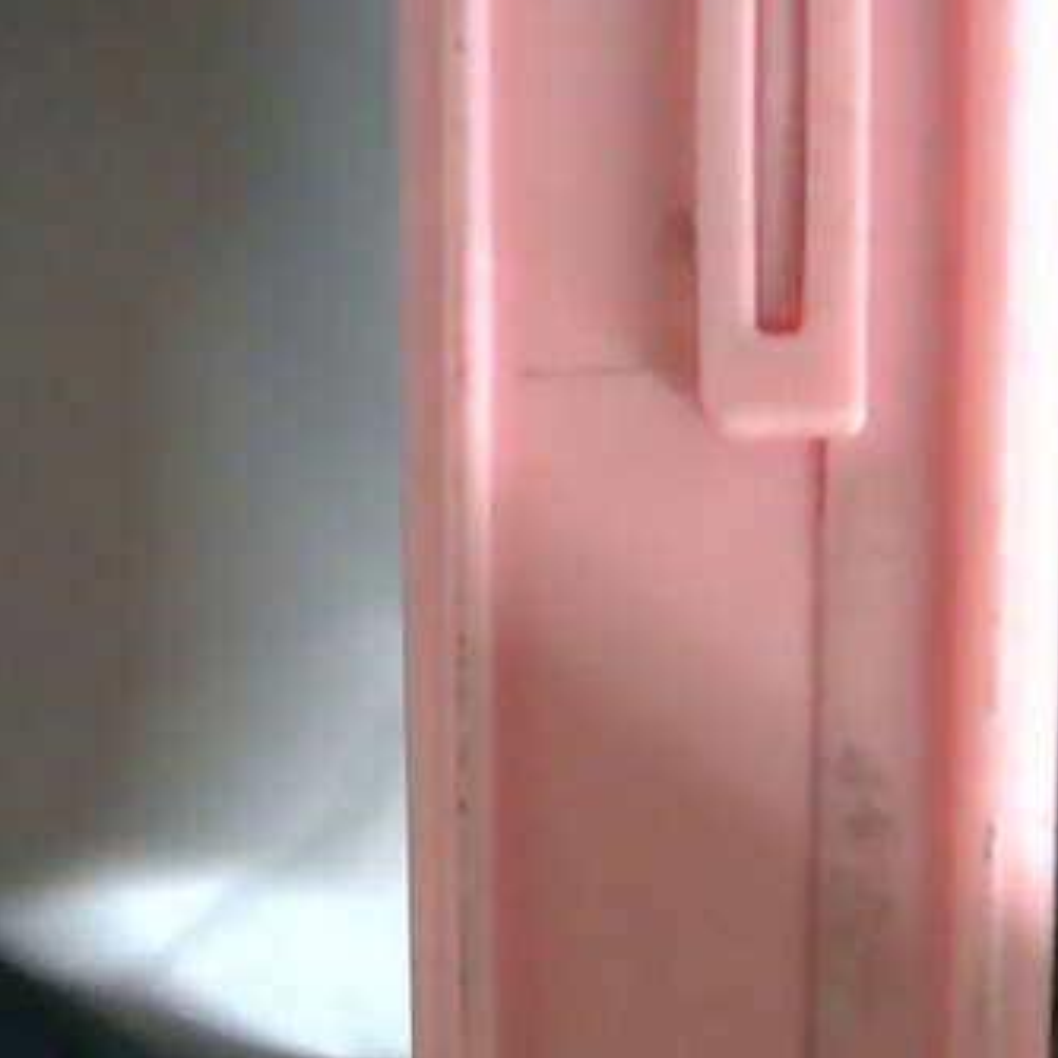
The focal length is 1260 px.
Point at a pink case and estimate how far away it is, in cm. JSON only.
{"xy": [742, 191], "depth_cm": 5.7}
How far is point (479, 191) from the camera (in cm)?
5.8
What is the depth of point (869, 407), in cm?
5.8
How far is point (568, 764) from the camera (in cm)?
6.0
